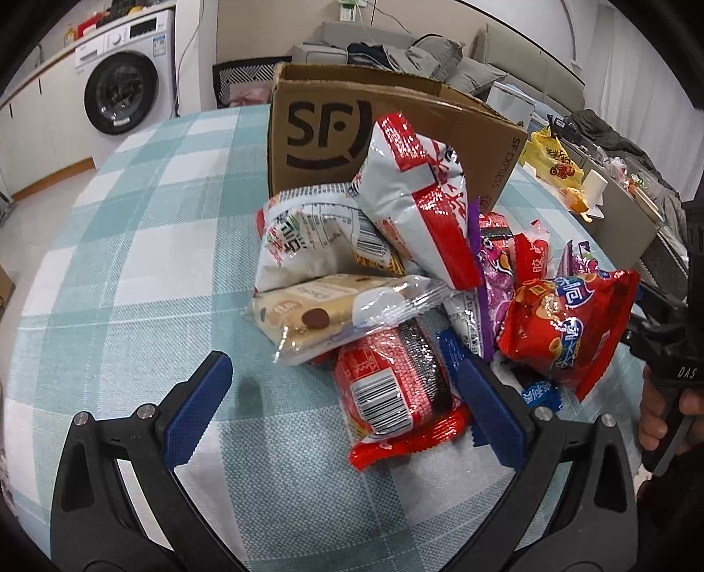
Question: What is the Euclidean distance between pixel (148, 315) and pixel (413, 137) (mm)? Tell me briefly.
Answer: In the real scene, pixel (148, 315) and pixel (413, 137) are separated by 182 mm, point to point.

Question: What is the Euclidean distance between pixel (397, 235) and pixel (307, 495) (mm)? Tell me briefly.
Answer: In the real scene, pixel (397, 235) and pixel (307, 495) are separated by 130 mm, point to point.

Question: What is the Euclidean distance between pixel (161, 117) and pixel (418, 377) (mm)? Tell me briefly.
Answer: In the real scene, pixel (161, 117) and pixel (418, 377) are separated by 1656 mm, point to point.

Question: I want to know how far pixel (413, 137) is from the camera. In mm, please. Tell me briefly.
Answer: The camera is separated from pixel (413, 137) by 111 mm.

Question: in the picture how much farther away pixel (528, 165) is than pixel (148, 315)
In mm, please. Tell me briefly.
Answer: From the viewpoint, pixel (528, 165) is farther than pixel (148, 315) by approximately 494 mm.

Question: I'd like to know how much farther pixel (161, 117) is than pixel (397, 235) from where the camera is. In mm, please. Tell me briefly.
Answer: Pixel (161, 117) is more remote from the camera than pixel (397, 235) by 907 mm.

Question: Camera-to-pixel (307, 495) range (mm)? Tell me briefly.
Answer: The estimated depth of pixel (307, 495) from the camera is 93 mm.

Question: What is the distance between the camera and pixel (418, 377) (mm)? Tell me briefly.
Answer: From where the picture was taken, pixel (418, 377) is about 110 mm away.

